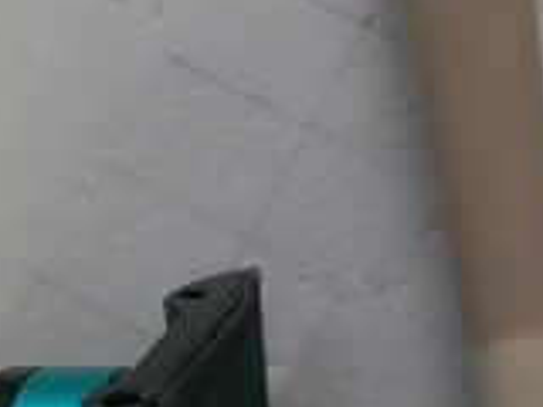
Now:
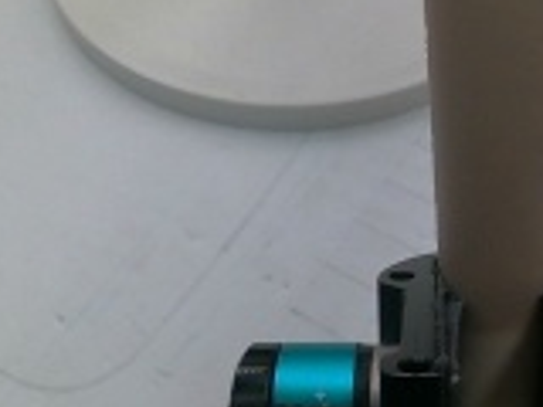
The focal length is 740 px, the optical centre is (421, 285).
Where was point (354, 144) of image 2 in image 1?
out of view
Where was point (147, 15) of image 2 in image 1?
out of view
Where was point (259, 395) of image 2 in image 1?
on the gripper
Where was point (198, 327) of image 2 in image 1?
out of view
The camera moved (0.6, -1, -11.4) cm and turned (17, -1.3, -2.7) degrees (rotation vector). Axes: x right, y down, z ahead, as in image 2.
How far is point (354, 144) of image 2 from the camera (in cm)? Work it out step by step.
Match in image 1: out of view, so can't triangulate
Depth by eye ~ 26.8 cm
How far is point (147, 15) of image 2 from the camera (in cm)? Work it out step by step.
Match in image 1: out of view, so can't triangulate
Depth by eye ~ 27.7 cm
